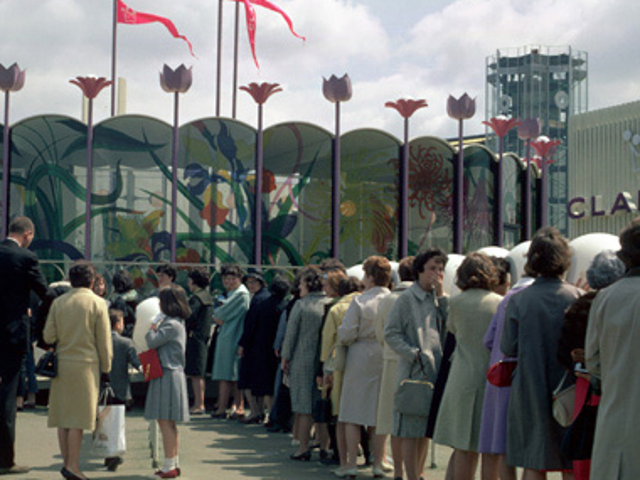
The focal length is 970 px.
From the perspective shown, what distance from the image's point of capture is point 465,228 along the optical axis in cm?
2593

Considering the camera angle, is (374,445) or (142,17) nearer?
(374,445)

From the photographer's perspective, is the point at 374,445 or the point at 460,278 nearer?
the point at 460,278

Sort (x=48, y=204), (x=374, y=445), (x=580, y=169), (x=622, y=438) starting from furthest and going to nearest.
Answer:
1. (x=580, y=169)
2. (x=48, y=204)
3. (x=374, y=445)
4. (x=622, y=438)

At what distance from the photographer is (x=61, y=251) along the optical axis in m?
22.6

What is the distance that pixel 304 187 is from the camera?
2425cm

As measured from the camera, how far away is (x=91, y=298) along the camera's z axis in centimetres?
787

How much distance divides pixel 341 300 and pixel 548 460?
10.8 ft

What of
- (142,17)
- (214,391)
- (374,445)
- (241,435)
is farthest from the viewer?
(142,17)

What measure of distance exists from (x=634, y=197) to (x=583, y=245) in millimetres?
25700

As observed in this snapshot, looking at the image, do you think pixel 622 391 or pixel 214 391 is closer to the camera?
pixel 622 391

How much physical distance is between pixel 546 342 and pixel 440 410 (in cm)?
119

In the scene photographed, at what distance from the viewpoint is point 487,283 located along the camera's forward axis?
671cm

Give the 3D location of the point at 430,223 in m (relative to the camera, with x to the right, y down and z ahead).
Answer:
(2.82, -0.43, 25.27)

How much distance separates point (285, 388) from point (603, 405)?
6.49 metres

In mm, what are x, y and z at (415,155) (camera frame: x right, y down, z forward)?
(2414, -2154, 25122)

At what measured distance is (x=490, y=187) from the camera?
26550 millimetres

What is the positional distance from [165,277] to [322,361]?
3.59m

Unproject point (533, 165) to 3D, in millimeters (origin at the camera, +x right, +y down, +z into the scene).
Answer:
(6008, -2099, 28120)

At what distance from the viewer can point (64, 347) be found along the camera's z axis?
781cm

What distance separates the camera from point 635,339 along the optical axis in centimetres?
430

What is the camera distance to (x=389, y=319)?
735 centimetres

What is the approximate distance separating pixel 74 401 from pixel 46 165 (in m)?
16.3
